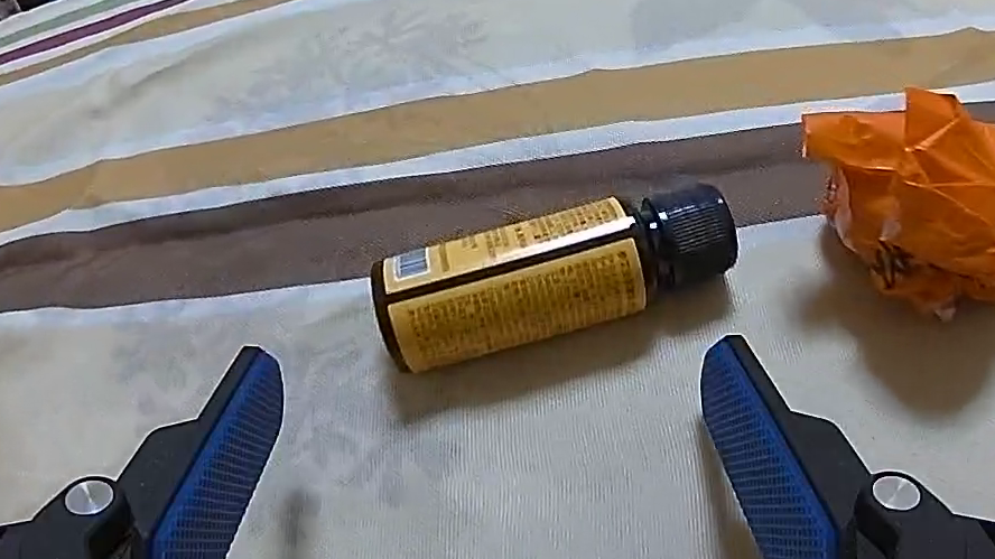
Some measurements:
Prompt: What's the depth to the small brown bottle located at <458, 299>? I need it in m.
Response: Roughly 0.125 m

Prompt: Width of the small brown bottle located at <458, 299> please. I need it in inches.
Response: Roughly 0.9 in

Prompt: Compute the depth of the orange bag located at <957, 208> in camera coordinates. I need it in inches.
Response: Roughly 3.9 in

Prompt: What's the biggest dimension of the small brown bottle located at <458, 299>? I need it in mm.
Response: Roughly 71 mm

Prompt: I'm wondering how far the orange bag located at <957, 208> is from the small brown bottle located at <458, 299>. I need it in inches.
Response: Roughly 3.6 in

